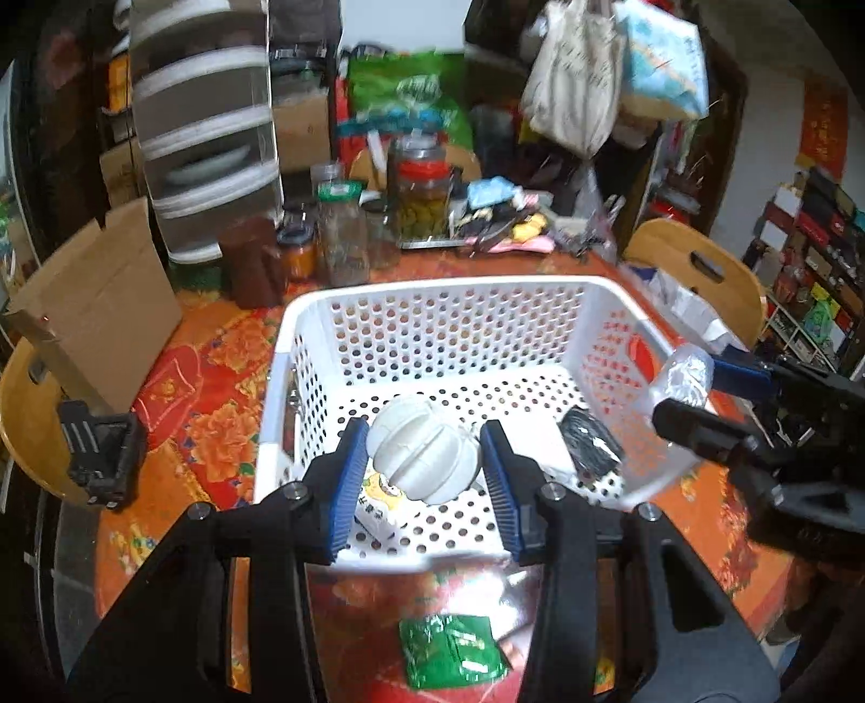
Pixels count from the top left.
the white ribbed soft ball physical width:
4.1cm
3D distance between the small printed pack at (379, 495) and the white ribbed soft ball at (423, 457):
17.6cm
more distant: the white perforated basket or the pouch:
The white perforated basket
farther one between the white ribbed soft ball and the small printed pack:
The small printed pack
